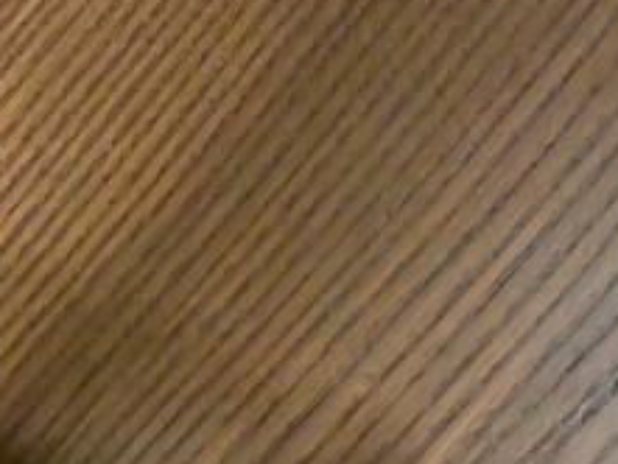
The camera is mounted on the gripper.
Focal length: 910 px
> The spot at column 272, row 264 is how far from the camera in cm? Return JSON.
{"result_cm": 12.0}
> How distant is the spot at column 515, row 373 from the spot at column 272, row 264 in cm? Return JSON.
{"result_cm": 3.5}
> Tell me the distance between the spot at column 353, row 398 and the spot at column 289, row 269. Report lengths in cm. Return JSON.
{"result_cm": 1.9}
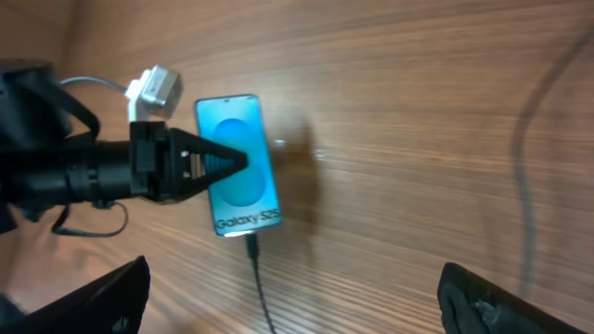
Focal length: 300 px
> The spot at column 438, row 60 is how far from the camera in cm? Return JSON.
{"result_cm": 30.0}
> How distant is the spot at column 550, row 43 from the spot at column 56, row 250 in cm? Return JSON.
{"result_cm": 87.3}
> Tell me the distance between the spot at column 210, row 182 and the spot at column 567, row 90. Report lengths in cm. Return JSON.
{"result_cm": 31.6}
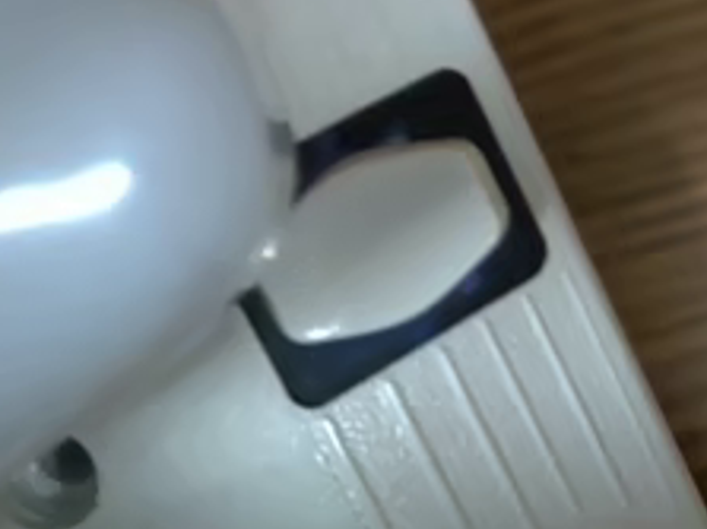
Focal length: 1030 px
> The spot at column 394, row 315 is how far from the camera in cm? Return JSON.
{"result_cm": 6.7}
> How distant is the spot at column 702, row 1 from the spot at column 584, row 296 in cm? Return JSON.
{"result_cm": 3.3}
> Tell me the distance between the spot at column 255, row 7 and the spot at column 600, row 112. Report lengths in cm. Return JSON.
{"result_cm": 3.6}
